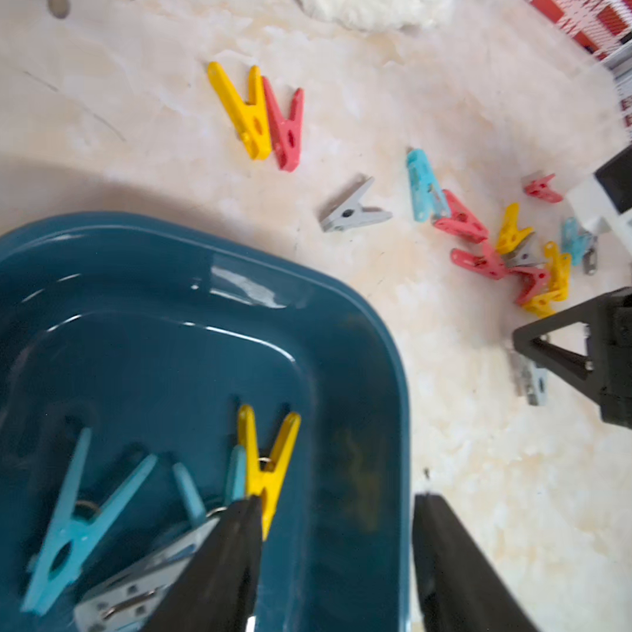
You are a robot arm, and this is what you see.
tool tip to the yellow clothespin seen at (267,468), distance please
[centimetres]
=> Approx. 10.4 cm.
State the distance between the gripper fingertips and the light blue clothespin seen at (65,547). [centimetres]
=> Approx. 11.8 cm.
